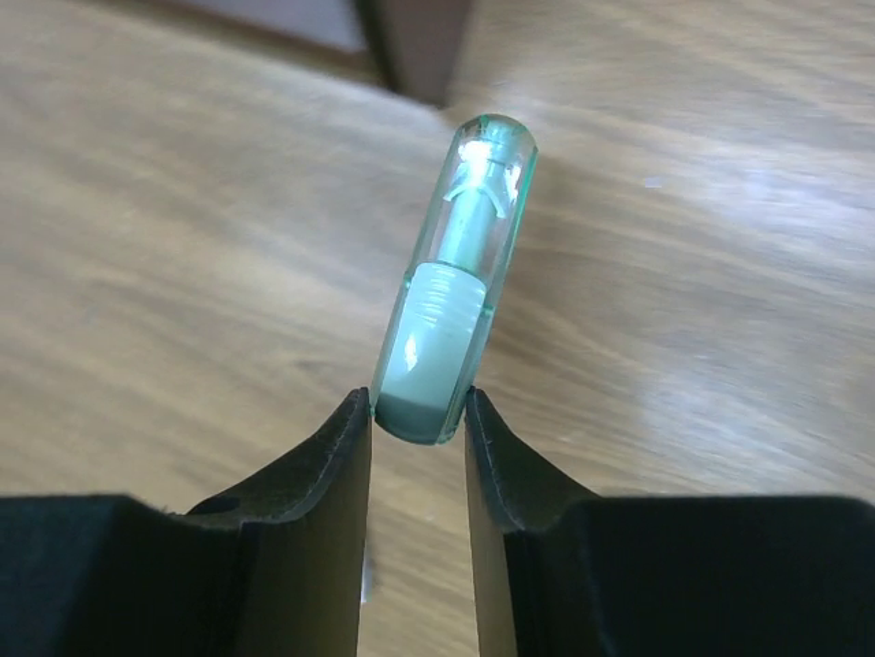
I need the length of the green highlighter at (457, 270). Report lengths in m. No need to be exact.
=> 0.08 metres
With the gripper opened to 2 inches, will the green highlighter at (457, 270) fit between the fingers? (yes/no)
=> yes
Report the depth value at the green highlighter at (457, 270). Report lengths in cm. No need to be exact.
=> 13 centimetres
